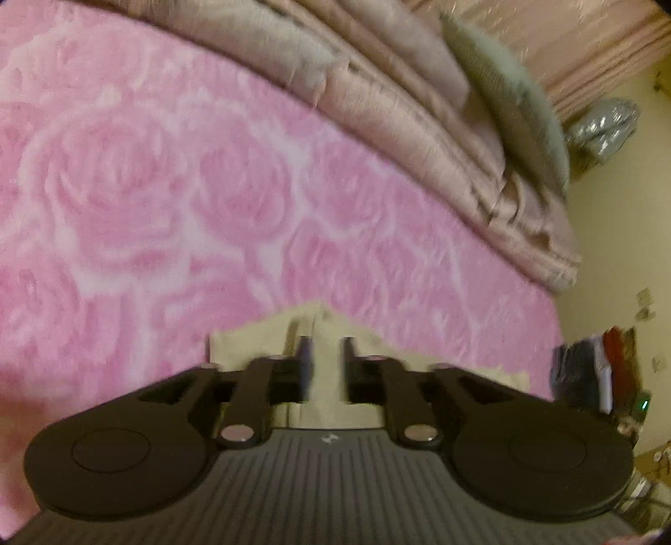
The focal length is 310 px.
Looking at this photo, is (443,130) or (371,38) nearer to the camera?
(371,38)

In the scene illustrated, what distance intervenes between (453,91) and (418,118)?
7.8cm

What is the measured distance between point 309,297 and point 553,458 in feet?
0.70

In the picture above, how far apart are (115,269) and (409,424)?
0.17m

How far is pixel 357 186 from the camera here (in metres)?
0.37

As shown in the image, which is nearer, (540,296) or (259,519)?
(259,519)

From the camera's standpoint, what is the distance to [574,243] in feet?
2.73

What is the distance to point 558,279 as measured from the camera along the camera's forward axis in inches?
33.25

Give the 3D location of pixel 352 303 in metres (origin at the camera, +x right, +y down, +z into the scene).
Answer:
(0.020, 0.031, 0.278)

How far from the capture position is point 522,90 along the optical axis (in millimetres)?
369

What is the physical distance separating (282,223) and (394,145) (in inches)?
9.85

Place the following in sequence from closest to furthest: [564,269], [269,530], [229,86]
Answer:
1. [269,530]
2. [229,86]
3. [564,269]

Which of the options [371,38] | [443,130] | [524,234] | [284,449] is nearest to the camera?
[284,449]

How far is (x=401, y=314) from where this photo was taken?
31.9 cm

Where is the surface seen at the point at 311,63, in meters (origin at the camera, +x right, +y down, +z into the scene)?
(-0.022, -0.249, 0.324)

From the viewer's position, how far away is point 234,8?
25.4 centimetres

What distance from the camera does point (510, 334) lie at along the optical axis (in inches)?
20.62

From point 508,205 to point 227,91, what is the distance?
0.55 meters

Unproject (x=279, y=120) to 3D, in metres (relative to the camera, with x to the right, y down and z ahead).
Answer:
(-0.055, -0.165, 0.321)

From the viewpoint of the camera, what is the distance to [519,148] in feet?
1.72

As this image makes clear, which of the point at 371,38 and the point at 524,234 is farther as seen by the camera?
the point at 524,234

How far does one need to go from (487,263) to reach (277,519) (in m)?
0.64

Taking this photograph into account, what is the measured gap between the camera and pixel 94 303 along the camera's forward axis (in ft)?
0.45
